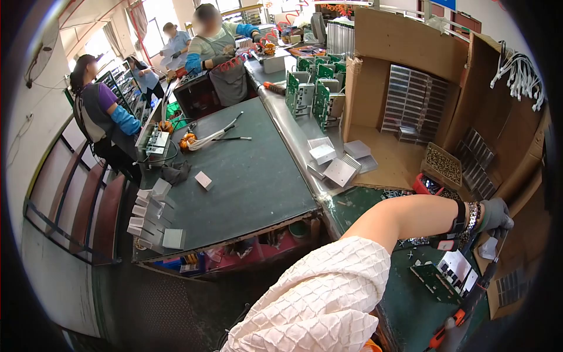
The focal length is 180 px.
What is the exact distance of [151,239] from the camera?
0.459m

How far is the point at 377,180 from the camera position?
54.0 cm

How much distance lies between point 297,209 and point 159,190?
22.15 inches

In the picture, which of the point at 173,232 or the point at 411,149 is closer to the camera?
the point at 173,232

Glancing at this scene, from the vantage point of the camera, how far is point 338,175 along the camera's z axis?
536 millimetres

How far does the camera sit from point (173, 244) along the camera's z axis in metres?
0.493

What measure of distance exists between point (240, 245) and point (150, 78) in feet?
9.006

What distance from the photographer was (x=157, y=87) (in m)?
2.179

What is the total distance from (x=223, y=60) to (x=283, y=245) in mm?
1306

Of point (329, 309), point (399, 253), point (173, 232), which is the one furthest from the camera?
point (173, 232)

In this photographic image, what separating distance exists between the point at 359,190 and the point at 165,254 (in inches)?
27.54

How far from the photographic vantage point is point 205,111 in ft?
6.677

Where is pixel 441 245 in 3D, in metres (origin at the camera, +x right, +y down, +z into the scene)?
(0.305, 0.145, 0.217)

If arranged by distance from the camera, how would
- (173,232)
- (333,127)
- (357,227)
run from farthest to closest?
(333,127) → (173,232) → (357,227)

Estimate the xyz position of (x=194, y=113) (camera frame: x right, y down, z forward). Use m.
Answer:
(-1.106, -0.711, 2.029)

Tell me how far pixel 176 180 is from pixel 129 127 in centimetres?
70.3

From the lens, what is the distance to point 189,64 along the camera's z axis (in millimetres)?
1068

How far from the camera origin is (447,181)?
39.6 cm

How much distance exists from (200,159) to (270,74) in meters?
0.866

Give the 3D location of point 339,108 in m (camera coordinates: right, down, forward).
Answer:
(0.238, -0.252, 0.687)

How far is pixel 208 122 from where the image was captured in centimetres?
91.3

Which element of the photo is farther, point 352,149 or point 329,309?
point 352,149
